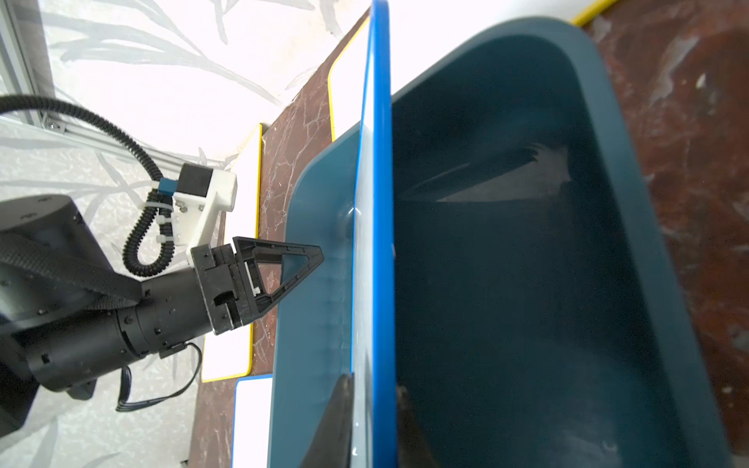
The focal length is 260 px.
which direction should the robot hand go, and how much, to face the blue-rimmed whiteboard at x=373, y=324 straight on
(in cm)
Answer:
Right by 0.1 cm, up by 3.8 cm.
